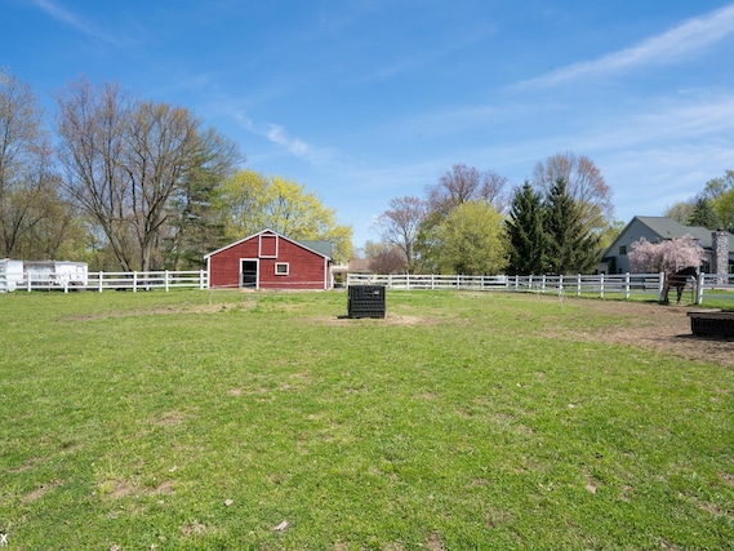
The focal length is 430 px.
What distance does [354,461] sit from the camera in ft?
12.0

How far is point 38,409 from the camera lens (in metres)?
4.88

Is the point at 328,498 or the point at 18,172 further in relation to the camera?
the point at 18,172

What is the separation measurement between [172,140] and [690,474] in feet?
128

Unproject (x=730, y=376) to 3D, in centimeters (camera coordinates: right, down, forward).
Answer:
(515, 143, 610)

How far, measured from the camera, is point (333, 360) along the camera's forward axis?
7.13m

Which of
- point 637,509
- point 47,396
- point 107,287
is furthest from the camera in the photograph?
point 107,287

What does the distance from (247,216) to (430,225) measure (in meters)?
22.2

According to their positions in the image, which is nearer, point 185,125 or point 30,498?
point 30,498

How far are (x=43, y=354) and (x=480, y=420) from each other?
24.5ft

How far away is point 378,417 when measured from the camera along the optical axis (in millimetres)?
4616

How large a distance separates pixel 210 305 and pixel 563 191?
3491 cm

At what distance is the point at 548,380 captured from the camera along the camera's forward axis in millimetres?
6028

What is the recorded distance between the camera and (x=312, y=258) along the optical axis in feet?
106

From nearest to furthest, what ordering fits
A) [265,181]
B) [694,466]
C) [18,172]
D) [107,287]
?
[694,466]
[107,287]
[18,172]
[265,181]

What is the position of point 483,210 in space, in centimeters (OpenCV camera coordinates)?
(1108, -615, 4133)

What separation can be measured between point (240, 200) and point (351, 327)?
4190 cm

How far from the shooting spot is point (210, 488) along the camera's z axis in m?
3.28

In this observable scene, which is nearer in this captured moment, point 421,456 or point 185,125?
point 421,456

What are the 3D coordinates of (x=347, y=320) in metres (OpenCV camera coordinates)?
(-0.55, 1.29, 12.39)

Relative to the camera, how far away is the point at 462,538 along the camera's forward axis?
8.94 feet

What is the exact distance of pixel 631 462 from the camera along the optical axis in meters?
3.67

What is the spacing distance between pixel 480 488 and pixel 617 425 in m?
2.04
